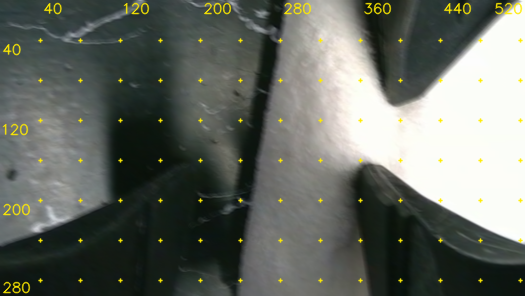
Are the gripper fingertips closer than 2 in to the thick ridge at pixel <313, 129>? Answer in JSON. {"answer": true}
